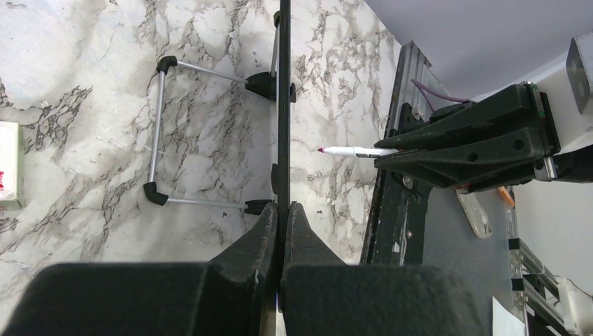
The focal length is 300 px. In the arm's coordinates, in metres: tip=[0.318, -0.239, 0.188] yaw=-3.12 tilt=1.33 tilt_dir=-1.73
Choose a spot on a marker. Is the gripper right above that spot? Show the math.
Marker: at (359, 152)
Where the gripper would land: (176, 251)
Gap right in the image ≈ 0.114 m
Gap up in the image ≈ 0.084 m
Image right, in the arm's axes = (cos(yaw), sin(yaw)) = (cos(-3.12), sin(-3.12)) = (-1.000, -0.022)
Image up, in the arm's axes = (-sin(yaw), cos(yaw)) = (0.022, -1.000)
Move = gap right × image right + gap up × image up = 0.114 × (-1.000, -0.022) + 0.084 × (0.022, -1.000) = (-0.112, -0.087) m
Target = tip + move = (0.318, -0.239) + (-0.112, -0.087) = (0.206, -0.326) m
Length of the move = √((-0.112)² + (-0.087)²) = 0.142 m
Lined up (within 0.02 m)? 0.142 ≥ 0.02, so no
